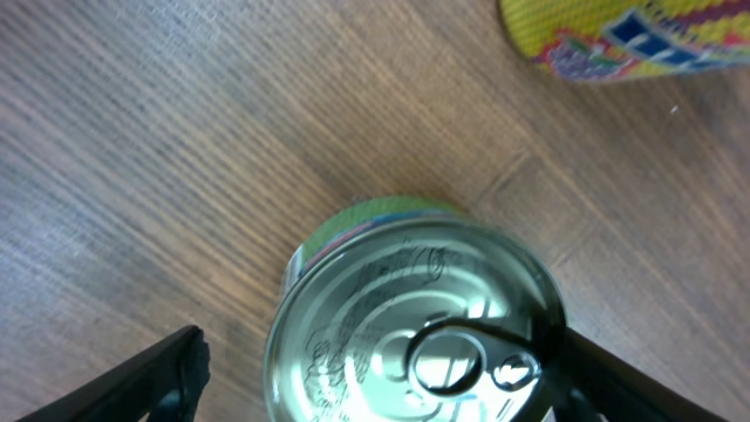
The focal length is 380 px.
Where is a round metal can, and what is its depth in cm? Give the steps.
Position in the image: (402, 267)
Edge pixels: (280, 308), (561, 308)
Size in the image = 561 − 280 = 281 px
Physical size ≈ 6.5 cm
Distance = focal length × physical size / size in the image = 380 × 6.5 / 281 = 8.8 cm
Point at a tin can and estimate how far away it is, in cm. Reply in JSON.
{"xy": [592, 40], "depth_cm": 8.0}
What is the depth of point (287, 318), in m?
0.083
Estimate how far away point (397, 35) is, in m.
0.104
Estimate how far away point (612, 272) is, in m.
0.133
